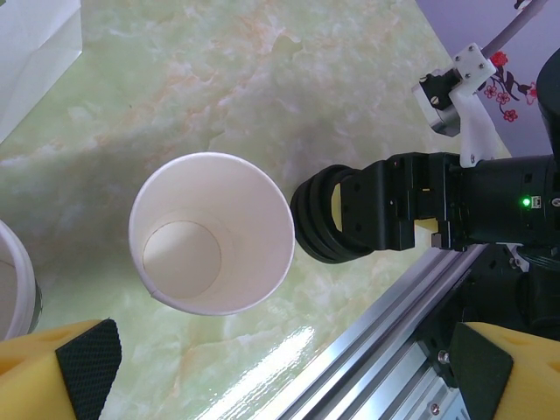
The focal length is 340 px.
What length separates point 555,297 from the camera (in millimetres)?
290

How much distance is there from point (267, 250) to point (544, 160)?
169mm

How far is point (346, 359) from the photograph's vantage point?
0.31m

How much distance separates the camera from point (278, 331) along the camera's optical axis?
0.959 ft

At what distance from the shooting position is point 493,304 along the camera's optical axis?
0.35 m

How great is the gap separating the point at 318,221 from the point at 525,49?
0.47 metres

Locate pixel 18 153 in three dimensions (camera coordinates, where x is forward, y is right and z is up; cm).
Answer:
(24.5, -18.8, 4.0)

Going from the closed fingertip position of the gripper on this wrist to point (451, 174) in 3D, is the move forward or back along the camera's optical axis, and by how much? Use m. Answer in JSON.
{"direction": "forward", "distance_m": 0.121}

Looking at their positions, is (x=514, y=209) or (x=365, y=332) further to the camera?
(x=365, y=332)

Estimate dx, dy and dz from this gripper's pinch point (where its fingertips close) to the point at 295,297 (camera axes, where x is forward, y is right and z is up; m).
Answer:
(0.212, 0.013, -0.049)

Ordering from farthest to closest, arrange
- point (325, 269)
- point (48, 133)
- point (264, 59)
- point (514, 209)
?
point (264, 59)
point (325, 269)
point (48, 133)
point (514, 209)

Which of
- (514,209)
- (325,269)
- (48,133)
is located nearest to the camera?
(514,209)

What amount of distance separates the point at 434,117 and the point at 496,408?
0.21 m

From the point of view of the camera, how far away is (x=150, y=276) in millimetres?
260

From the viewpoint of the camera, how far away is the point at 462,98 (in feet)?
0.74

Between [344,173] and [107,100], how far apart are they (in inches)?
8.34

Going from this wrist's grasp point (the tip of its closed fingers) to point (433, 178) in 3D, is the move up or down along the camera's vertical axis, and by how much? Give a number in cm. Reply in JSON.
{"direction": "up", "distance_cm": 5.0}

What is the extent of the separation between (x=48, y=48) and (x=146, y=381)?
24.2 cm

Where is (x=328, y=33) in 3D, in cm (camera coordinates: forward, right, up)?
(42.2, 6.0, 21.7)

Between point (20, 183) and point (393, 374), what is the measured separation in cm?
35.4

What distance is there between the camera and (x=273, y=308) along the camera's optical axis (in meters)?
0.30

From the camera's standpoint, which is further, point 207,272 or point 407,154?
point 207,272

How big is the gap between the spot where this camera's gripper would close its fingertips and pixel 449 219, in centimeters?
15.9

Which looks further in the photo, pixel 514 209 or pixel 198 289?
pixel 198 289

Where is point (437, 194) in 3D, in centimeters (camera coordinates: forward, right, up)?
(21.2, 9.8, 0.9)

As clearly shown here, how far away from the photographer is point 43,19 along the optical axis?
0.21 meters

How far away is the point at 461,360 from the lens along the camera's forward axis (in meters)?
0.09
